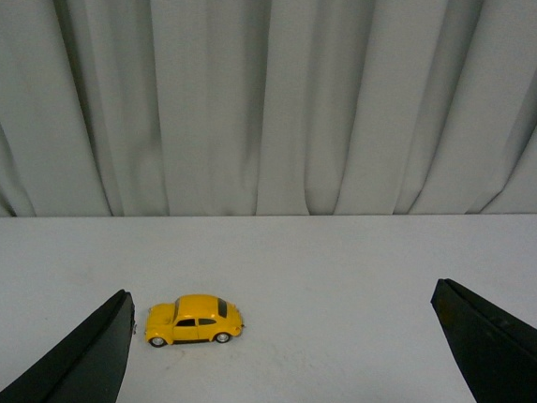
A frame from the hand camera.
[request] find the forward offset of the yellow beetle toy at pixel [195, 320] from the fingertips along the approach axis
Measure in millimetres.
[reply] ~189 mm
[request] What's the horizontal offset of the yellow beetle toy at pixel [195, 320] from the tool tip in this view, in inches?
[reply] left by 2.0 in
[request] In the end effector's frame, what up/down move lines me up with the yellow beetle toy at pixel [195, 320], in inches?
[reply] down by 8.3 in
